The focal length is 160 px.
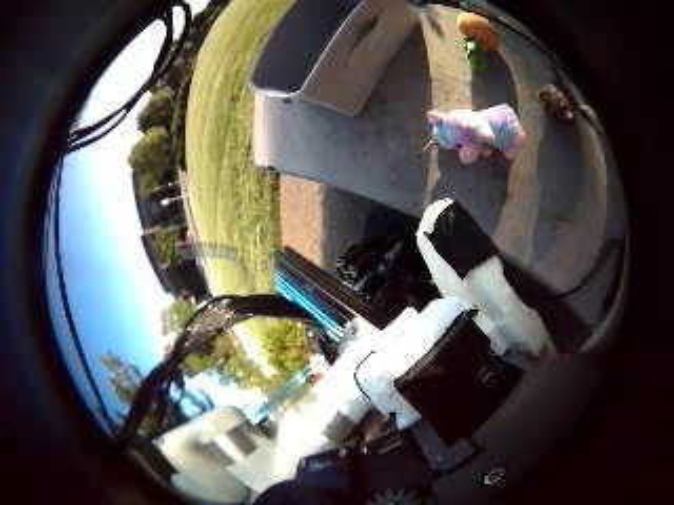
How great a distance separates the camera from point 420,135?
0.806 feet

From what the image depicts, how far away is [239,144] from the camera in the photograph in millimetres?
1668

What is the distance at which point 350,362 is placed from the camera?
233mm

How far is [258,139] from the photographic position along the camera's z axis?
0.549 m

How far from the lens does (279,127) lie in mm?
452

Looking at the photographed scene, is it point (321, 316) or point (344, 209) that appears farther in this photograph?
point (344, 209)

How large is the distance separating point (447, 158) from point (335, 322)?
0.382 metres

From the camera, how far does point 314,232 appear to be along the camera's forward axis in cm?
136.9

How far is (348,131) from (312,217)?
1021mm

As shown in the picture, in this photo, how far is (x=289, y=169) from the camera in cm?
50.3

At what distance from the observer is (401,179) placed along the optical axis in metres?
0.309

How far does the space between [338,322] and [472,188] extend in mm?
364

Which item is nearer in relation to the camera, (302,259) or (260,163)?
(302,259)

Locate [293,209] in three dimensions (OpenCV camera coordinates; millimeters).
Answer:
(-395, -364, 1443)

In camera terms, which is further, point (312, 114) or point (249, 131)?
point (249, 131)

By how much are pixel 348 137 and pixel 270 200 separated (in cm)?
146.0

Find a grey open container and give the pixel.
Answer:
(331, 53)

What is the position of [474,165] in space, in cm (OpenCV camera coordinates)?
(24.7, -14.9, 20.7)
